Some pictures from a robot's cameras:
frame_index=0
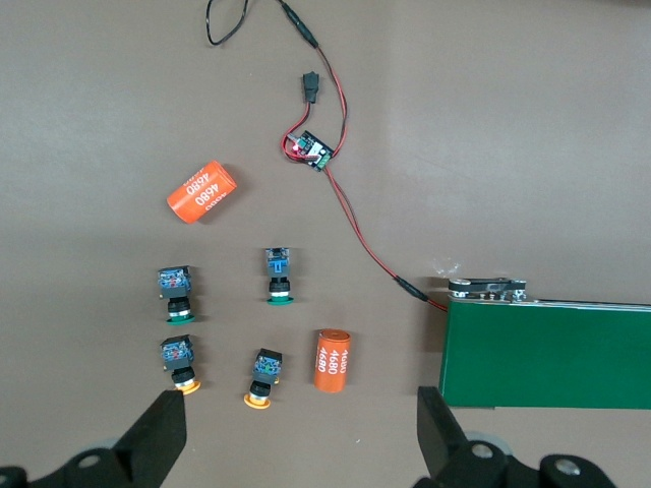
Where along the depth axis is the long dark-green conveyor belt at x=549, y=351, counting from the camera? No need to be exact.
The long dark-green conveyor belt at x=549, y=351 sits about 0.54 metres away.
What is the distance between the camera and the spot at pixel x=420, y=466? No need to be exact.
The camera is 0.63 metres from the spot at pixel x=420, y=466.
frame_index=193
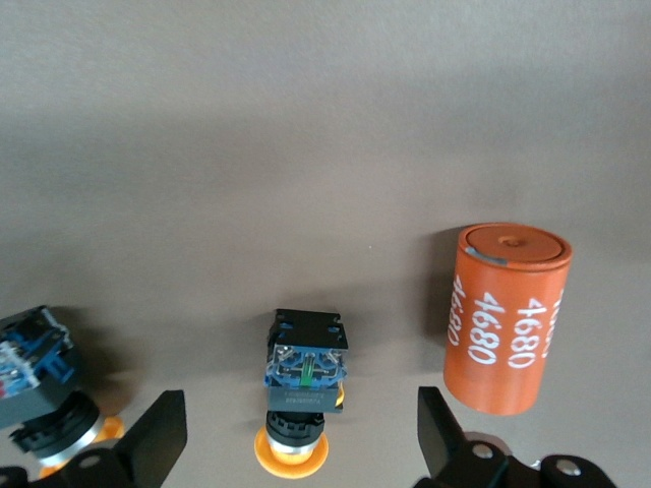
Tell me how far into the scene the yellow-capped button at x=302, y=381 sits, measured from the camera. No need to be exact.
It's 0.18 metres away.
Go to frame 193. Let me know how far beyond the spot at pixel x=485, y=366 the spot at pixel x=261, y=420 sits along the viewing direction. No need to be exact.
Approximately 0.05 metres.
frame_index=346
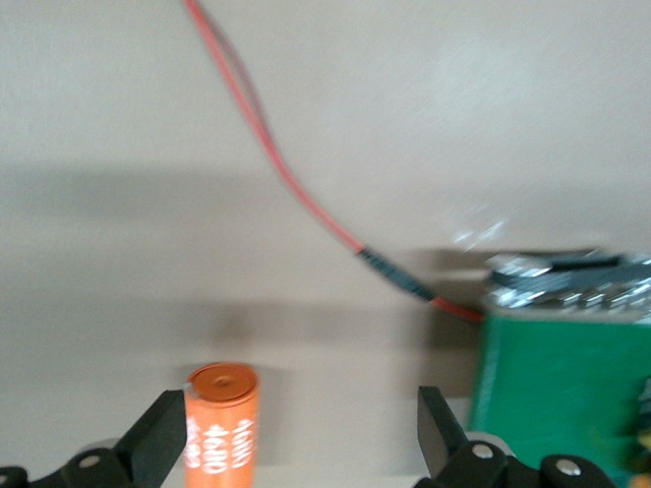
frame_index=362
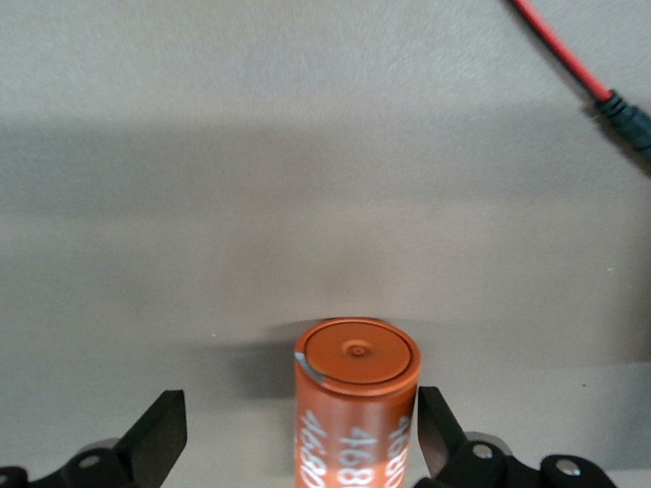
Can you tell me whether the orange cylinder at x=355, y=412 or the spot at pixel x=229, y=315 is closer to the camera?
It's the orange cylinder at x=355, y=412.
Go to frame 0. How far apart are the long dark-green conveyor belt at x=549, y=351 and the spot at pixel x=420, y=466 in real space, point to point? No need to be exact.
I'd say 0.28 metres.
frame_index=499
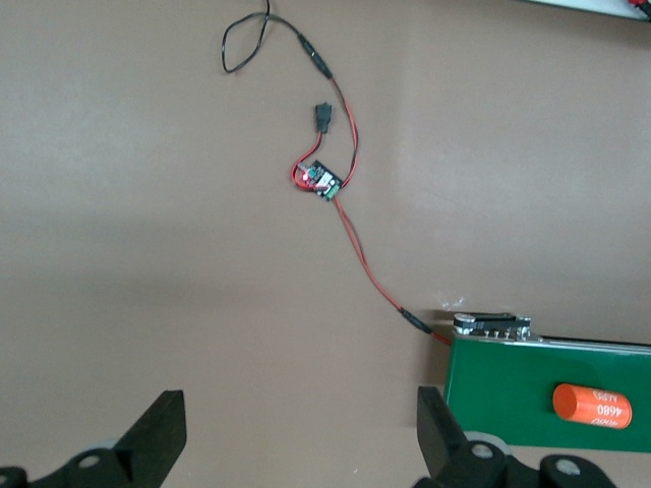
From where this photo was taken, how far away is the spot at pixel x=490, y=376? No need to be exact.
Somewhere near 0.53 metres.
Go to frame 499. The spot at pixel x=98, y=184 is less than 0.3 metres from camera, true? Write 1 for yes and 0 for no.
0
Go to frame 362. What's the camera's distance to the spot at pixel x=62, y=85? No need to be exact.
Approximately 0.13 metres.
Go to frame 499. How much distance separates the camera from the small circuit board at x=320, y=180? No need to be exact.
Roughly 0.54 metres from the viewpoint.
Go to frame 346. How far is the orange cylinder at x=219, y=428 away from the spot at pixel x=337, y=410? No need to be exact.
Just about 0.09 metres.
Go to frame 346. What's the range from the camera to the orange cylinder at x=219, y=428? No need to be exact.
It's 0.24 metres away.
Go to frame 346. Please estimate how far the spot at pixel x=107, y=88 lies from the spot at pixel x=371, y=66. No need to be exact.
Roughly 0.15 metres in a straight line.
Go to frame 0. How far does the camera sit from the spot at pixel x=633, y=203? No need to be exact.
That's 0.59 metres.
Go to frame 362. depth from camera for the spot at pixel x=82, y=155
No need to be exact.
I'd estimate 0.13 metres.
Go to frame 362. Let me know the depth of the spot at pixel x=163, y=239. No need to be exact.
Roughly 0.15 metres.
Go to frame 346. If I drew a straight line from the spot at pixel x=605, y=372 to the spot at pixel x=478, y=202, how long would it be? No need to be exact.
The distance is about 0.12 metres.
